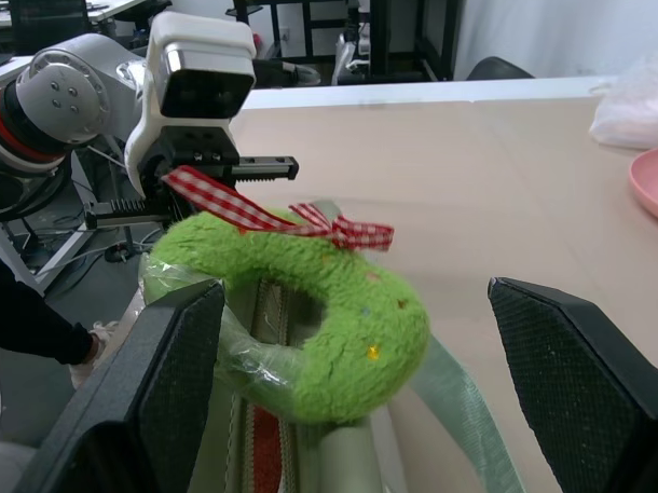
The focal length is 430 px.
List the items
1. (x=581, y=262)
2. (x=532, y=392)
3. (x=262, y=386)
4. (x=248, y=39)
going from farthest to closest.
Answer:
(x=581, y=262) → (x=248, y=39) → (x=262, y=386) → (x=532, y=392)

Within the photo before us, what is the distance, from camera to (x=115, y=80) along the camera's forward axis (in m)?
0.269

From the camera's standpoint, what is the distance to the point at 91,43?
0.277 m

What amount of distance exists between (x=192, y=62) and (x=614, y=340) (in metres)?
0.187

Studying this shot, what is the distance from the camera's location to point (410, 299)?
134 mm

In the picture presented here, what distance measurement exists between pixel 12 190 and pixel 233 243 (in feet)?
0.968

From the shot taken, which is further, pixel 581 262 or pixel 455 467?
pixel 581 262

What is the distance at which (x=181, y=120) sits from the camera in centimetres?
22.2

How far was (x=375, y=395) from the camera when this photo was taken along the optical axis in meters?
0.119

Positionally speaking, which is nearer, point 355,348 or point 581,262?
point 355,348

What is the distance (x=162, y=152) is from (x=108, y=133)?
106mm

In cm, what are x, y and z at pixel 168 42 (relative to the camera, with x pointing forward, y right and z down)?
(18.7, -7.2, -9.2)

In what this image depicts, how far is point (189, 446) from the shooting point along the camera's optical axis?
0.074 m

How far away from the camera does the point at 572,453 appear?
0.235ft

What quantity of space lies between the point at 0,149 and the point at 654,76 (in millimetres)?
746

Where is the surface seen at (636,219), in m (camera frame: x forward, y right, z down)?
(0.397, 0.287, -0.025)

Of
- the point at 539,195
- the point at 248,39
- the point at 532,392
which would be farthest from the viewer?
the point at 539,195

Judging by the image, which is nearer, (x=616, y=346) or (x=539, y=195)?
(x=616, y=346)

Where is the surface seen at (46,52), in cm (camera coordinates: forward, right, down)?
(26.4, -18.2, -12.5)

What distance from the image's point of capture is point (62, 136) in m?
0.292

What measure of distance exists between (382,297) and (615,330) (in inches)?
2.69

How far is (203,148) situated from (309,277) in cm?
12.2

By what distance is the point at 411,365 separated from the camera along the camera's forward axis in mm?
124
